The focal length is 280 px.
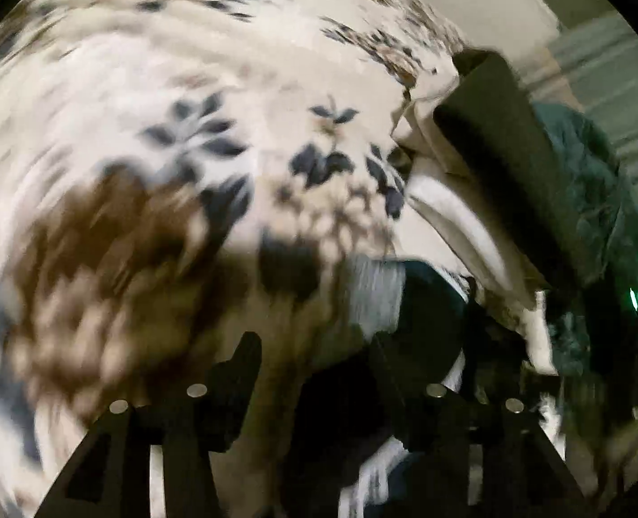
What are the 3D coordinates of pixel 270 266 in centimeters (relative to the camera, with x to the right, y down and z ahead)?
(-2.9, 0.5, 16.2)

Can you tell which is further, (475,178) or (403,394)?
(475,178)

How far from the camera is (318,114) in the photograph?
8.30 inches

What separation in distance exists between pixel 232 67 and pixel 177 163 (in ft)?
0.347

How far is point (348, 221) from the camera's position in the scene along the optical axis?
0.202 m

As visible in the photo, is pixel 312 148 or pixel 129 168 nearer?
pixel 129 168

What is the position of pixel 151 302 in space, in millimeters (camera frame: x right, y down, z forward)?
(-86, 22, 123)

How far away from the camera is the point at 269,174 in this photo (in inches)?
6.94

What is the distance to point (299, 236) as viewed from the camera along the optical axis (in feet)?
0.582

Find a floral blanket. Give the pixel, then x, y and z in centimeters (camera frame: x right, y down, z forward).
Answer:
(186, 148), at (-8.3, -7.0, 15.0)

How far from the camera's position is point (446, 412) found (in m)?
0.065

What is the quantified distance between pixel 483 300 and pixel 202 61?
0.384 m

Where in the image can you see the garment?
[429,314]

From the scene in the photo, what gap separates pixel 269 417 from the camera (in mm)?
140

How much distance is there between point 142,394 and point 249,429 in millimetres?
63

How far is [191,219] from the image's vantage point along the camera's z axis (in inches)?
5.66

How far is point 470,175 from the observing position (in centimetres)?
22.2

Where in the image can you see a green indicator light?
(633, 298)

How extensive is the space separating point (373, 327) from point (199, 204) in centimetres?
14.1

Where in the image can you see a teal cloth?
[598, 193]

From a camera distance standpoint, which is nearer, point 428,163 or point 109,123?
point 109,123
